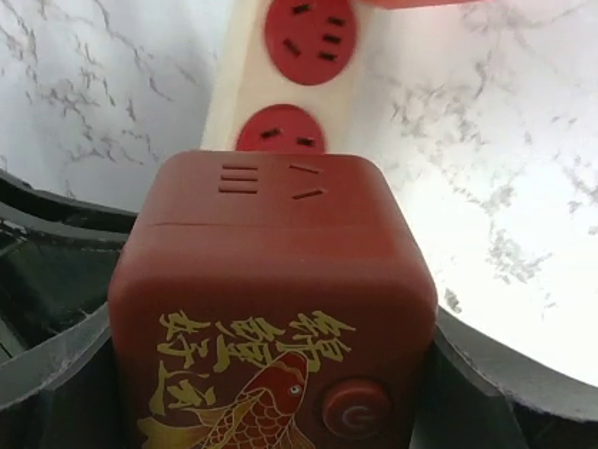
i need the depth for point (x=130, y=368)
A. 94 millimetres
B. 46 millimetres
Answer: A
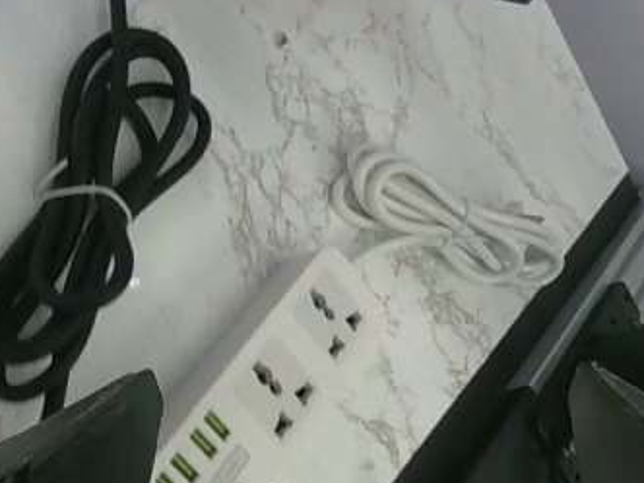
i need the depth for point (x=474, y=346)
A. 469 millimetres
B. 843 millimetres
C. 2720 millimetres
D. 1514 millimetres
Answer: A
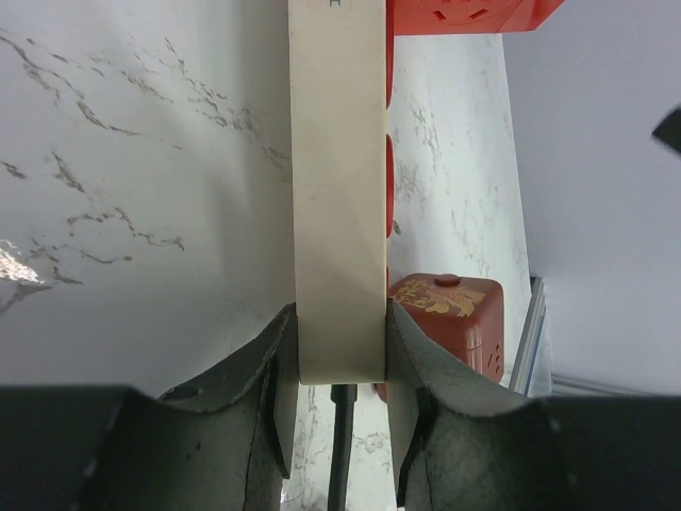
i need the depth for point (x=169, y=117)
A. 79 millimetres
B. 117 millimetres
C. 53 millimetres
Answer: B
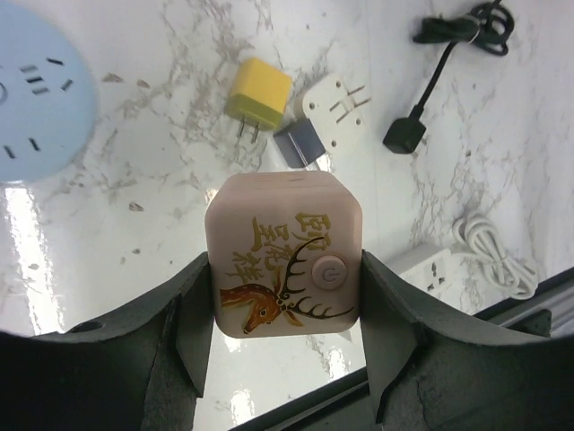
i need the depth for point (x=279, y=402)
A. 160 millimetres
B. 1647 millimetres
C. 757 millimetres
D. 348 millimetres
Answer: D
